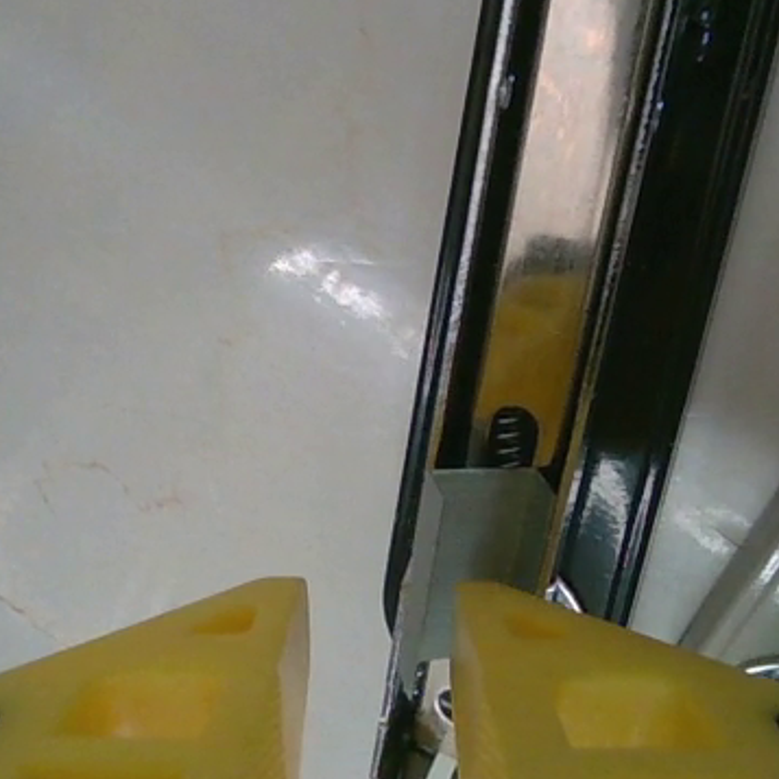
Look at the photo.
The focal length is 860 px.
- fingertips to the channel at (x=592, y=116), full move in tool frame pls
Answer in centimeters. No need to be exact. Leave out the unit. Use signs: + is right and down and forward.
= (2, -5, 3)
